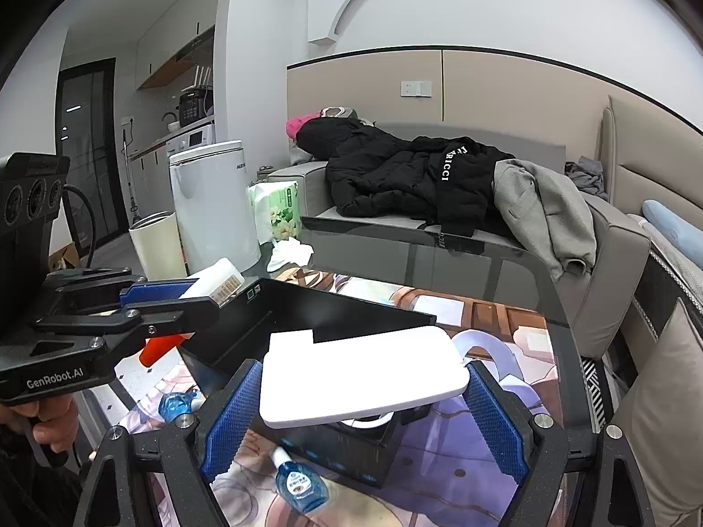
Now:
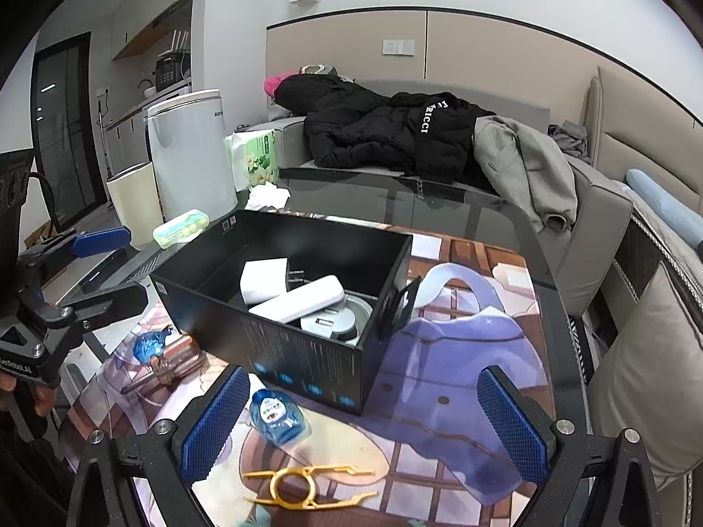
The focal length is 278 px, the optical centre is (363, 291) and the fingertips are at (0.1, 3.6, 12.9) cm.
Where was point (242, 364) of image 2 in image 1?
[268, 435]
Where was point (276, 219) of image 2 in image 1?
[301, 291]
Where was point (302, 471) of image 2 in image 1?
out of view
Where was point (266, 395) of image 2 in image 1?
[292, 468]
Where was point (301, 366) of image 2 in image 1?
[325, 442]
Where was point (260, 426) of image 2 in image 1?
[285, 495]
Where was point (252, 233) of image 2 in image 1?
[277, 302]
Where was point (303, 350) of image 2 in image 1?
[327, 427]
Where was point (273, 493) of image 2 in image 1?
out of view
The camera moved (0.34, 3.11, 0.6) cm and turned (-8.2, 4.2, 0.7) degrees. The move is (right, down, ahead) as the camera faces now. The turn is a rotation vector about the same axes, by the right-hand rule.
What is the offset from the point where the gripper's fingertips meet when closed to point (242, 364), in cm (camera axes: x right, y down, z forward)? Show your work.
Same point in image 1: (268, 435)
Lens distortion: too large to triangulate
Depth by eye ≈ 18.6 cm
Right of the camera ≈ -8.9 cm
Down from the camera ≈ 5.4 cm
From the fingertips = (right, down, depth) − fingertips = (-8.9, 5.4, 18.6) − (0.1, 3.6, 12.9) = (-9.0, 1.8, 5.7) cm
Between the fingers? no
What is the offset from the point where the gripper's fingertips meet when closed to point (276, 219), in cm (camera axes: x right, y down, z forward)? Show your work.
Same point in image 1: (301, 291)
Lens distortion: too large to triangulate
Depth by eye ≈ 24.2 cm
Right of the camera ≈ -8.1 cm
Down from the camera ≈ -6.6 cm
From the fingertips = (right, down, depth) − fingertips = (-8.1, -6.6, 24.2) − (0.1, 3.6, 12.9) = (-8.2, -10.2, 11.3) cm
Between the fingers? no
